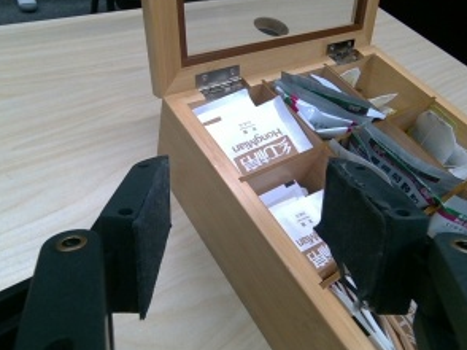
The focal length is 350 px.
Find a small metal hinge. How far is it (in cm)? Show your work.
Pixel: (218, 83)
Endpoints: (216, 70), (222, 96)
Apparent size = sqrt((222 - 216)^2 + (96 - 70)^2) = 27 px
True size ≈ 2.0 cm
Distance from the camera = focal length * true size / apparent size = 350 * 2.0 / 27 = 25.9 cm
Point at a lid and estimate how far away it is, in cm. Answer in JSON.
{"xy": [259, 23], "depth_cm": 27.3}
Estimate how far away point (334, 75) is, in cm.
28.5
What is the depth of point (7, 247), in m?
0.222
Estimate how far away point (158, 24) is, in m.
0.207
